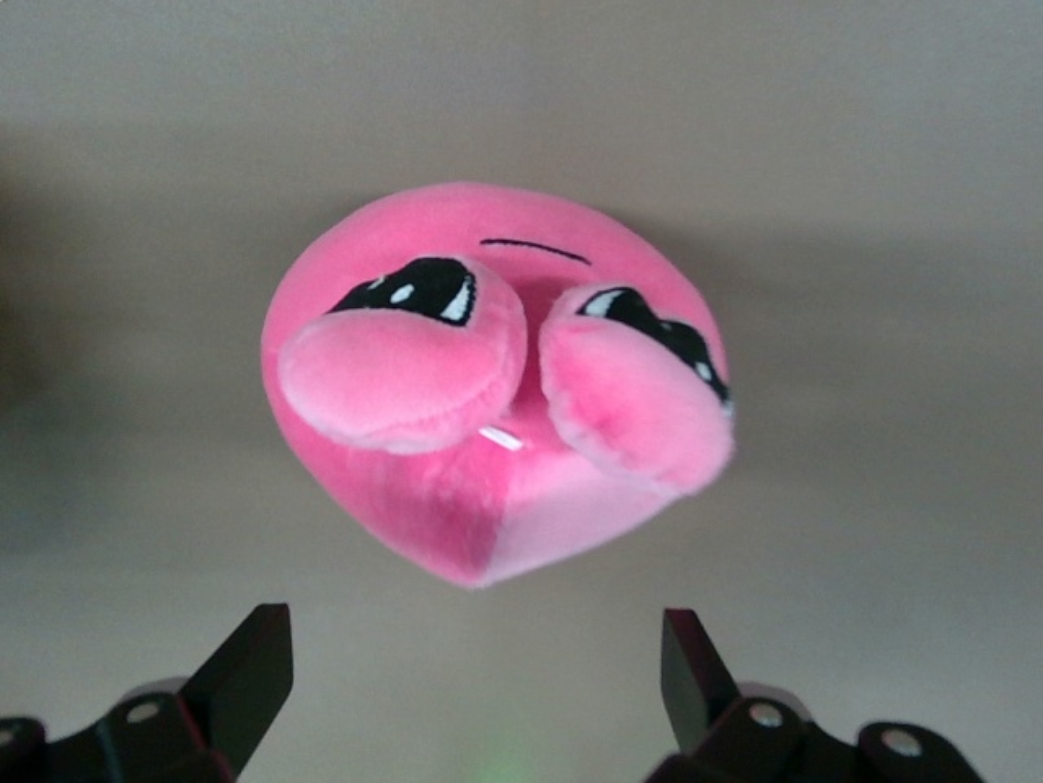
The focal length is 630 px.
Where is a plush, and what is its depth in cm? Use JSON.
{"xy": [494, 371], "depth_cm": 14.8}
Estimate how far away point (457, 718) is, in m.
0.448
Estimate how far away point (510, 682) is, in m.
0.430
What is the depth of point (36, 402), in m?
0.348
